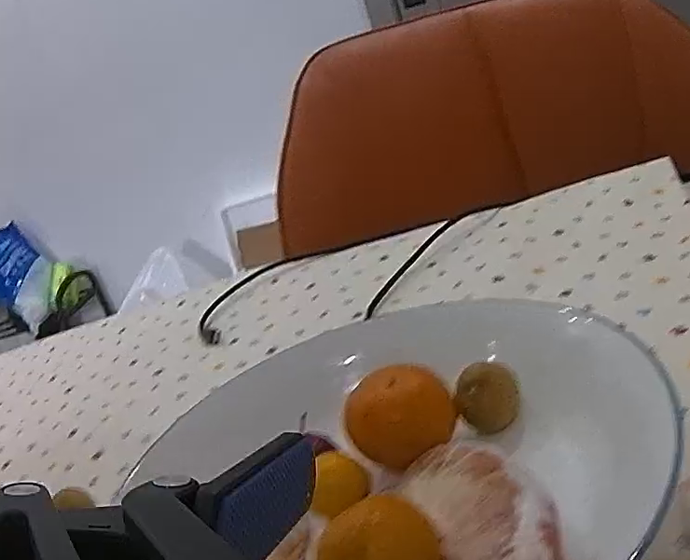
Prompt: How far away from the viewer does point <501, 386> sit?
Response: Somewhere near 10 in.

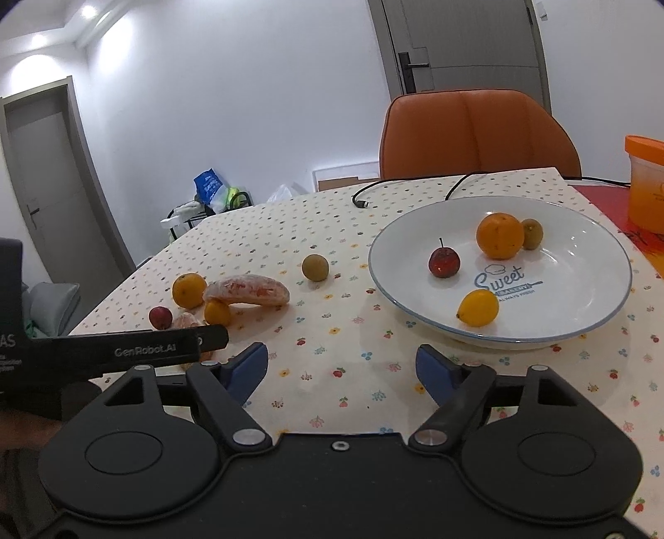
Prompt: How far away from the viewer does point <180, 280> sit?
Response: Somewhere near 11 in.

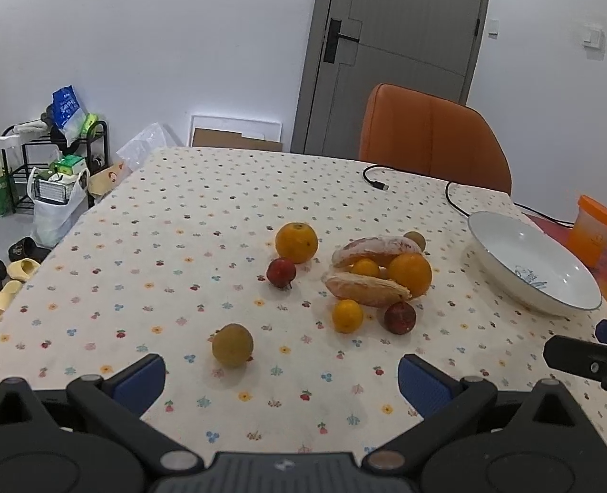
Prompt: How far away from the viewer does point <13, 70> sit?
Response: Somewhere near 53 in.

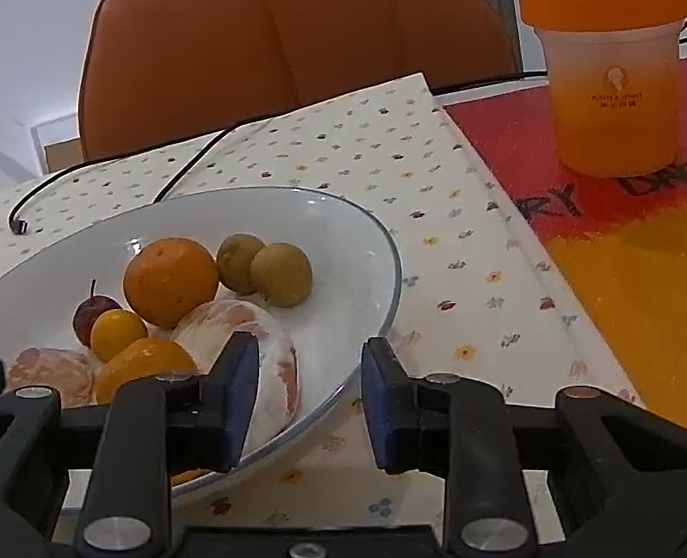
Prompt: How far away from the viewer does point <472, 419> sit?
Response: Somewhere near 3 in.

